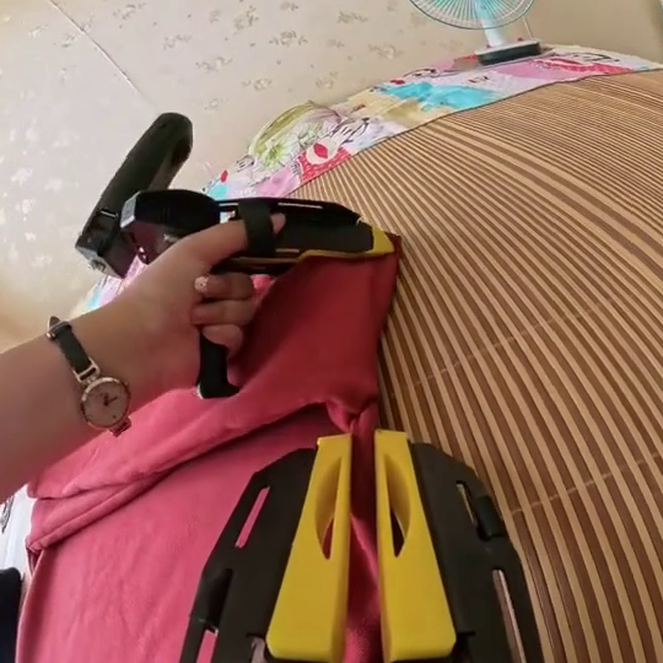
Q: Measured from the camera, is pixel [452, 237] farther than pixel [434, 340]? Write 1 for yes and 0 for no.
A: 1
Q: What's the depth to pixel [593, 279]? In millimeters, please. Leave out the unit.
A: 191
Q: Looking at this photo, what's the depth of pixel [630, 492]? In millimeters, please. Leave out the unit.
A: 101
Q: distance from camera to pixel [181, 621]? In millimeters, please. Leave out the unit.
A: 156
